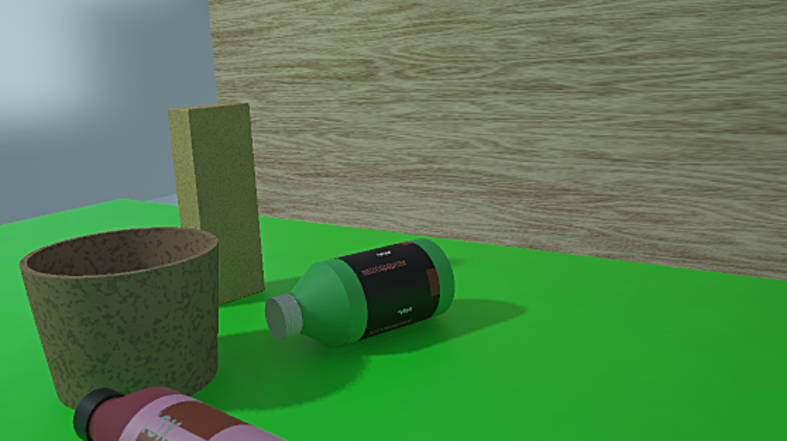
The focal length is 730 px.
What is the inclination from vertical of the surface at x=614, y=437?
90°
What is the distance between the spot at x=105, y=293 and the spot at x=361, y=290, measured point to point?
17.5cm
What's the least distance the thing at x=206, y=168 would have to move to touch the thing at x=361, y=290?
11.0cm
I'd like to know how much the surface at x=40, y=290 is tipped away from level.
85°
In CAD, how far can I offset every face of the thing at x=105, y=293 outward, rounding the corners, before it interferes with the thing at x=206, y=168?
7.3cm
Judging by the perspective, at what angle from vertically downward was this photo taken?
77°
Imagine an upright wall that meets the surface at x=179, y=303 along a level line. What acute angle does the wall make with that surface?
5°
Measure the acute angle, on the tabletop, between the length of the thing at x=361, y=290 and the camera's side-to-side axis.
38°
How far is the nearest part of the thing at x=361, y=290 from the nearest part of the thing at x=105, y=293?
3.3cm
